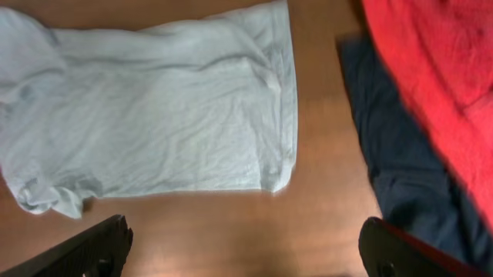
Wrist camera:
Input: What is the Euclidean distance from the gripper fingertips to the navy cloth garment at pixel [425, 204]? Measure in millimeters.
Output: 386 millimeters.
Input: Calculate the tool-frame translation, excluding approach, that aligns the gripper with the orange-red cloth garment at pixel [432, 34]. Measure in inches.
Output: Right: 10.4 inches; up: 2.3 inches.
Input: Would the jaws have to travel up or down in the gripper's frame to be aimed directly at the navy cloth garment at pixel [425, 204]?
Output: Down.
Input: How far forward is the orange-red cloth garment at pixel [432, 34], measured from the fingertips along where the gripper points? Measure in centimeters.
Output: 30.9 centimeters.
